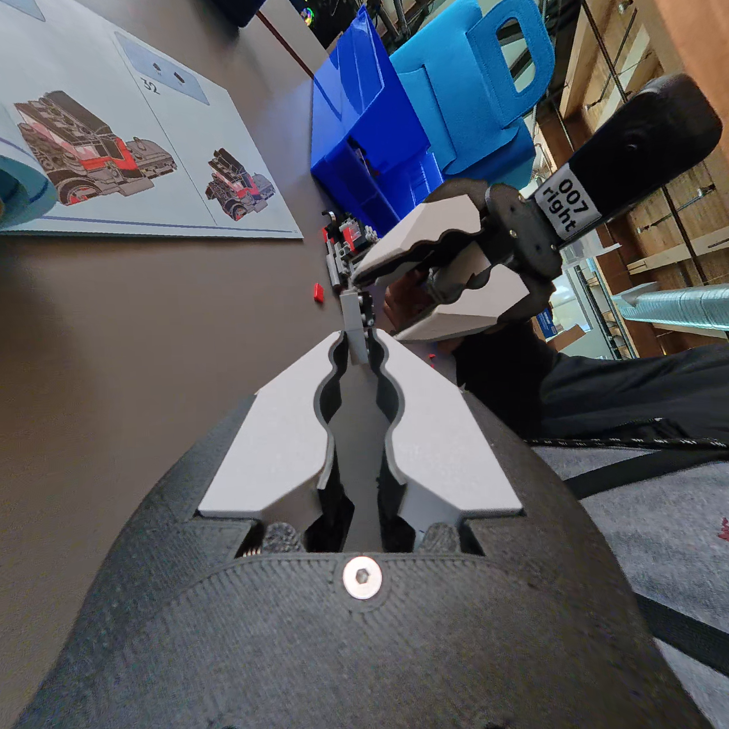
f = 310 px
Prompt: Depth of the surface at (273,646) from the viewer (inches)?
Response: 1.7in

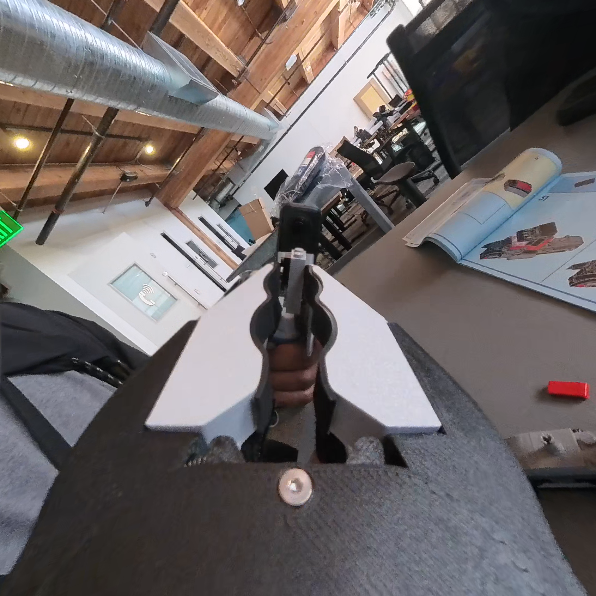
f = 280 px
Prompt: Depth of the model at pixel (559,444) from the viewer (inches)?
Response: 5.0in

